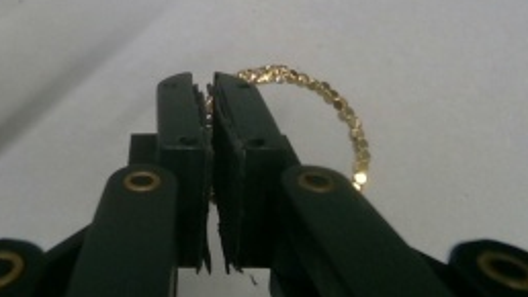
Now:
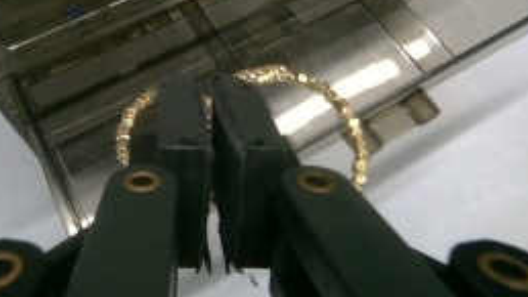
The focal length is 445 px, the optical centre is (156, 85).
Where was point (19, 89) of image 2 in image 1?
out of view
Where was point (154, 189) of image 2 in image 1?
on the gripper
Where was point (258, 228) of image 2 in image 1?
on the gripper
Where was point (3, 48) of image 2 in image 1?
out of view
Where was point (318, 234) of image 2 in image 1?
on the gripper
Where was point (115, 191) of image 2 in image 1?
on the gripper
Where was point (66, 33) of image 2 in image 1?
out of view
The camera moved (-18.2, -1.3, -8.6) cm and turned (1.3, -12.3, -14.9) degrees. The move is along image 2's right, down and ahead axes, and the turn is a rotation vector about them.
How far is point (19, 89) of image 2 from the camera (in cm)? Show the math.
Same point in image 1: out of view, so can't triangulate
Depth by eye ≈ 15.2 cm
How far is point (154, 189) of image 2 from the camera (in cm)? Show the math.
Same point in image 1: it moves with the camera, so can't triangulate
Depth by eye ≈ 7.1 cm
